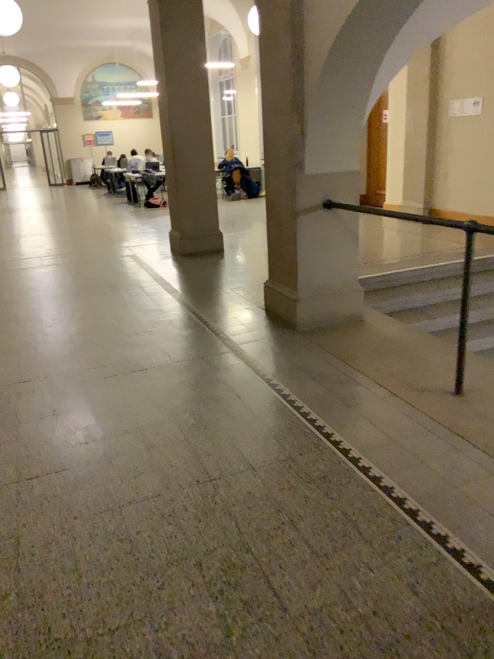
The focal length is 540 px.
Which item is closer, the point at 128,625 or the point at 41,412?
the point at 128,625

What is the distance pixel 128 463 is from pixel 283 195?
229 cm

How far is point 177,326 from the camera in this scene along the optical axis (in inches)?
175

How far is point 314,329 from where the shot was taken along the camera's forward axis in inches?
163

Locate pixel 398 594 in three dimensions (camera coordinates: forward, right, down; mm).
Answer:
(1750, 491, 874)

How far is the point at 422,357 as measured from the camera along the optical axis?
3537 millimetres

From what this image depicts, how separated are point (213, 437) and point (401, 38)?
9.05 ft

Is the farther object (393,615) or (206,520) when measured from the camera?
(206,520)

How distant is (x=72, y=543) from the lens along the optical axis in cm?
208

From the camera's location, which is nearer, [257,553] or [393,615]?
[393,615]

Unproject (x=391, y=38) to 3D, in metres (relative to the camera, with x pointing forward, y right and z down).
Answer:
(3.44, 0.92, -1.79)

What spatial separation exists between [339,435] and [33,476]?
1474 mm

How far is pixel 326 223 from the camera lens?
405 centimetres

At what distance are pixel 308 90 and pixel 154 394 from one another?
7.37 feet

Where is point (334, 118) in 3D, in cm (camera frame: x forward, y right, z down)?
(372, 61, -139)

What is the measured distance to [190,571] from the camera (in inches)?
74.9

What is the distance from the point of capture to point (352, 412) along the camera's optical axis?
292cm

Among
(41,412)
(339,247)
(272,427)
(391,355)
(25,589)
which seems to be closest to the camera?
(25,589)

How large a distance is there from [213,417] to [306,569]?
3.95ft

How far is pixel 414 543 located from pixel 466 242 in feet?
5.41

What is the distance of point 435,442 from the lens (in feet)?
8.49

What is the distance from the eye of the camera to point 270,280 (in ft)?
14.5

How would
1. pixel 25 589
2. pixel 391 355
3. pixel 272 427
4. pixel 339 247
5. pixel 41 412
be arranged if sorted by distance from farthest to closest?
pixel 339 247
pixel 391 355
pixel 41 412
pixel 272 427
pixel 25 589
